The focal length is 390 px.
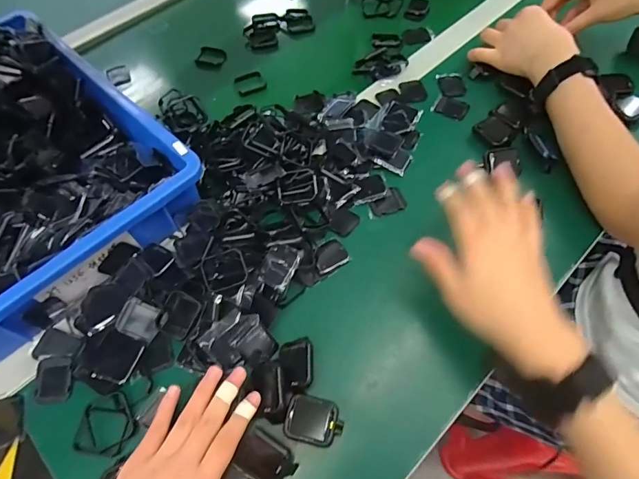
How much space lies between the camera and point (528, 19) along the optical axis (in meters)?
0.496

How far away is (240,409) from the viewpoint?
0.321m

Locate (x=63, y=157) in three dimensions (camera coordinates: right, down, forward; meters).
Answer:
(-0.323, -0.103, 0.486)

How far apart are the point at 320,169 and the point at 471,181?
6.53 inches

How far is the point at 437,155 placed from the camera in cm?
48.2

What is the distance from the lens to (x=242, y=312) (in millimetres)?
363

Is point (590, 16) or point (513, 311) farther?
point (590, 16)

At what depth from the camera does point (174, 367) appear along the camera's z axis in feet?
1.173

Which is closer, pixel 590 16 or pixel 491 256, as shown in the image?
pixel 491 256

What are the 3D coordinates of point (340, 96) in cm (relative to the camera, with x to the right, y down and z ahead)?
(2.9, -19.7, 54.4)

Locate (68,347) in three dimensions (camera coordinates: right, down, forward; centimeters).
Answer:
(-24.8, 10.7, 37.3)

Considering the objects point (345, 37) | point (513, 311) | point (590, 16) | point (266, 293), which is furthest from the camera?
point (345, 37)

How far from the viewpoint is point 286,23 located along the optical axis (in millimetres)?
643

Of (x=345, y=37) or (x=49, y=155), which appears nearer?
(x=49, y=155)

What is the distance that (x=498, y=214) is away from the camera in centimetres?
34.2

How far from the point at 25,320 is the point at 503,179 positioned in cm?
46.8

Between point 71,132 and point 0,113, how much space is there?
69 mm

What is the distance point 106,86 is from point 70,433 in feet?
1.232

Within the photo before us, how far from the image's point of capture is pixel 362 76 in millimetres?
578

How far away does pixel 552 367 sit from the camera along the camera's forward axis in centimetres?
27.4

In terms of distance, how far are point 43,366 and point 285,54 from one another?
20.60 inches

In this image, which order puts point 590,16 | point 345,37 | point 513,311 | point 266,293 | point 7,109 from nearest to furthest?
point 513,311
point 266,293
point 7,109
point 590,16
point 345,37

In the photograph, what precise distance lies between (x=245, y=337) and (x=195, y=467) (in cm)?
11.0
